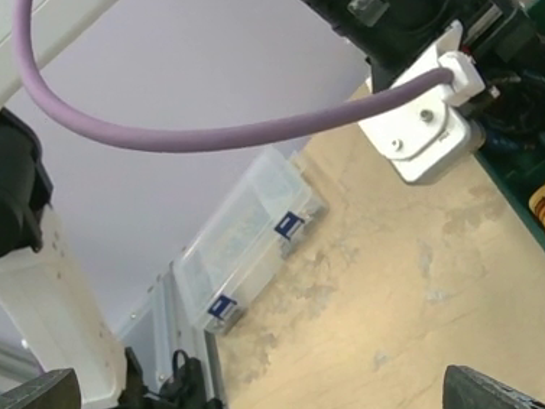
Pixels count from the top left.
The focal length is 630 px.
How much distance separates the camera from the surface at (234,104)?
0.772 metres

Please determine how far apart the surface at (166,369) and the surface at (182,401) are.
0.083 metres

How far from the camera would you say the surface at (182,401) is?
0.684 metres

